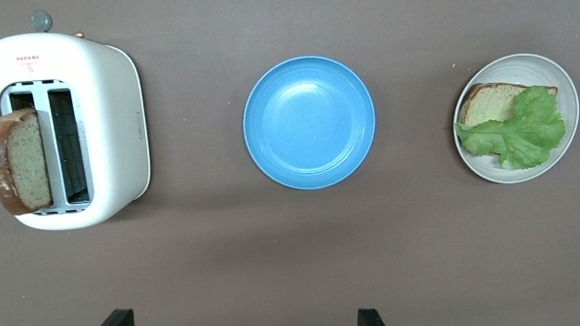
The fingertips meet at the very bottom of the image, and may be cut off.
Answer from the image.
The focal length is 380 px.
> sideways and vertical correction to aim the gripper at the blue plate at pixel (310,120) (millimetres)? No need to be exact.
right: 70; up: 107
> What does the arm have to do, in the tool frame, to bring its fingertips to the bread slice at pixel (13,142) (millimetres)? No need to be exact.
left: 246; up: 75; forward: 213
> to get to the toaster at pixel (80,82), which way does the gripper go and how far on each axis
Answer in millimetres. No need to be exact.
left: 199; up: 140; forward: 259
